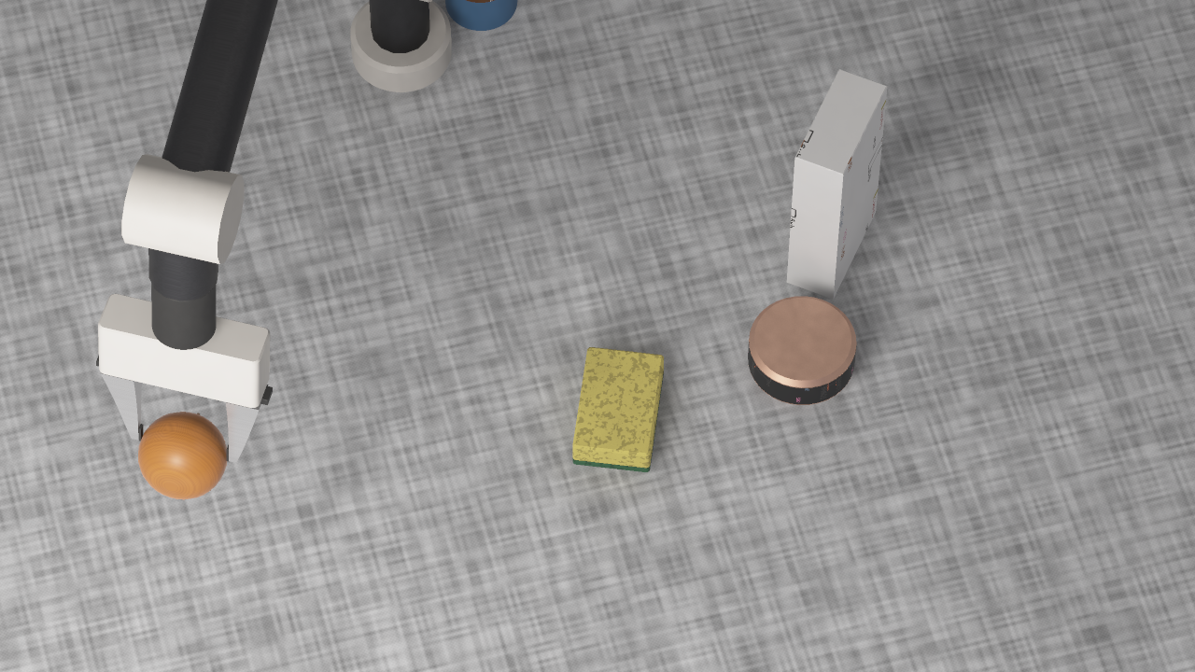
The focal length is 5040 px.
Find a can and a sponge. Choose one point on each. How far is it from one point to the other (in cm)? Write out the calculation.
Can: at (802, 350), depth: about 397.0 cm
Sponge: at (618, 410), depth: about 394.9 cm
Difference in the image plane: about 15.2 cm
Depth difference = 397.0 - 394.9 = 2.1 cm
Straight-line distance = sqrt(difference in the image plane^2 + depth difference^2) = sqrt(15.2^2 + 2.1^2) = 15.3 cm
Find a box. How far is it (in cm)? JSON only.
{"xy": [836, 183], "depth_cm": 389.6}
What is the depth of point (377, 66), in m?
4.115
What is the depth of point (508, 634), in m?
3.875
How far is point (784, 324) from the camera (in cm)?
398.3
